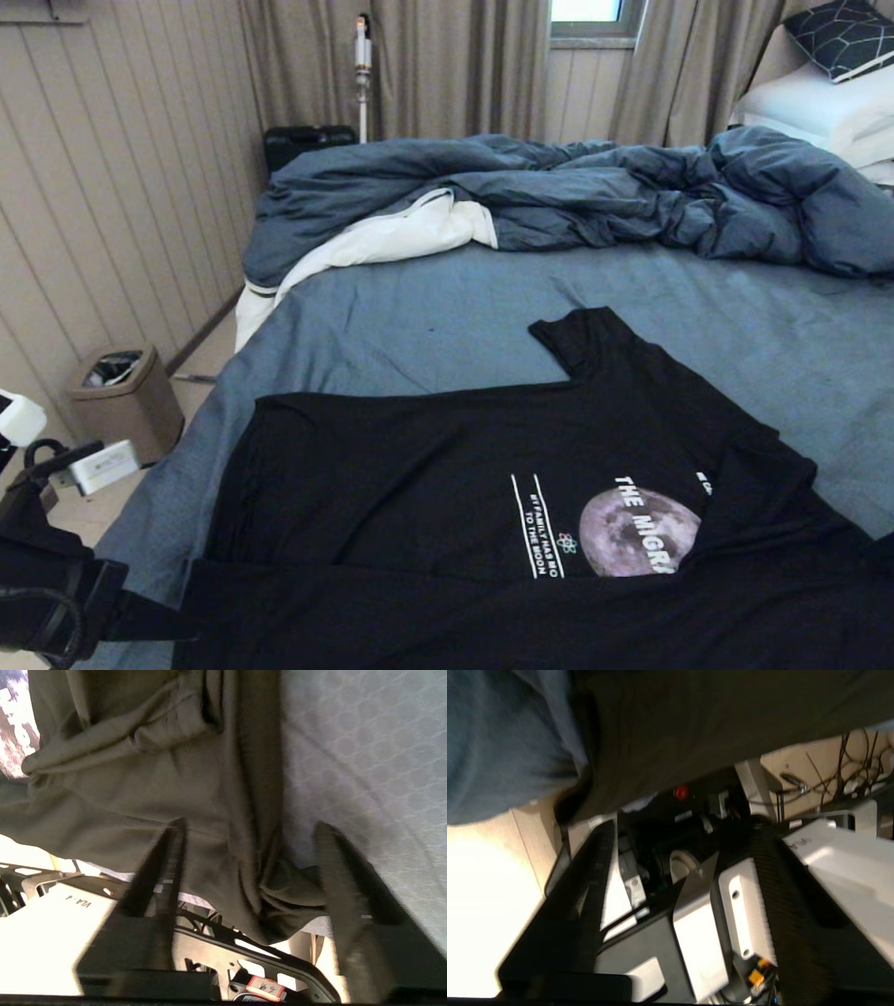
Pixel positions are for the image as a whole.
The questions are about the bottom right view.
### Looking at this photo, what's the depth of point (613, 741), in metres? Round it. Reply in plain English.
Along the camera's viewing axis, point (613, 741) is 0.15 metres out.

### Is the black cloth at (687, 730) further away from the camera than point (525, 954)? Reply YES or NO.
YES.

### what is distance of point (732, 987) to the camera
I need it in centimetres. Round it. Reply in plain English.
The camera is separated from point (732, 987) by 39 centimetres.

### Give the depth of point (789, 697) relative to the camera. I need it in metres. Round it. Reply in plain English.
Point (789, 697) lies at roughly 0.21 metres from the camera.

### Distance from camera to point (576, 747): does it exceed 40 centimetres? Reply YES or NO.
NO.

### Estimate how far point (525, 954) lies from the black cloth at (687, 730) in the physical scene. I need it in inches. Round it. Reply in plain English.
In the real scene, the black cloth at (687, 730) and point (525, 954) are separated by 6 inches, point to point.

